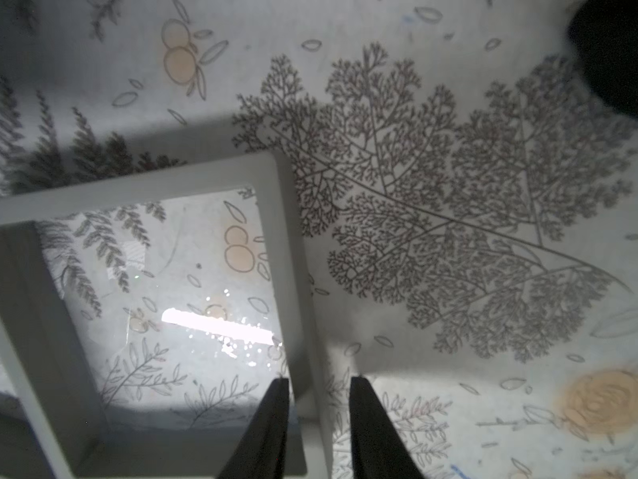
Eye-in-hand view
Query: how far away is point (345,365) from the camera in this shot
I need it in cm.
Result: 10 cm
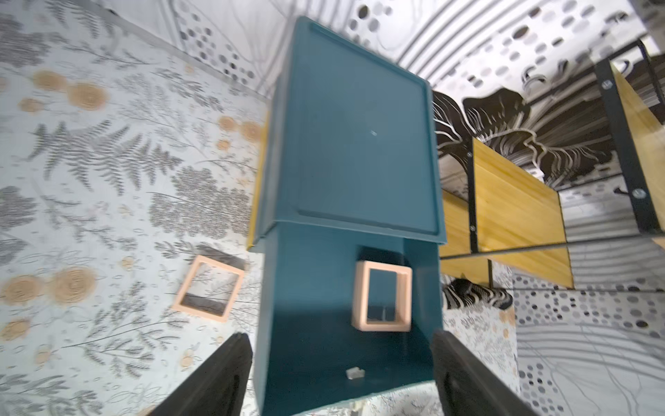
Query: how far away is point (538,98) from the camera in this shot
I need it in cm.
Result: 39 cm
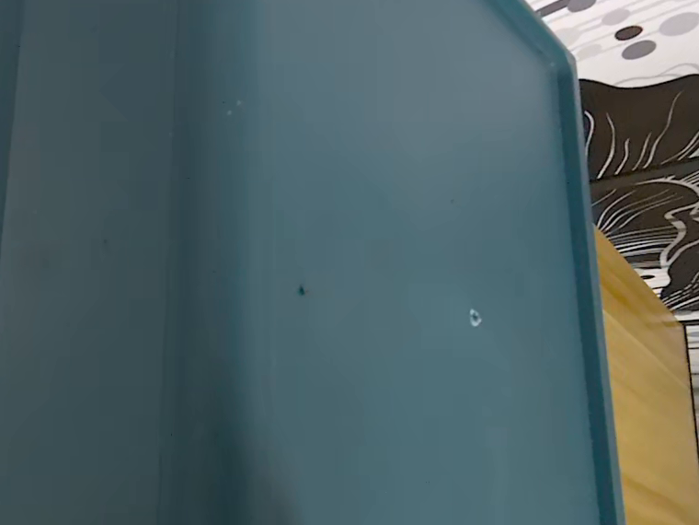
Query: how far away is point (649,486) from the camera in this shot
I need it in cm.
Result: 51 cm
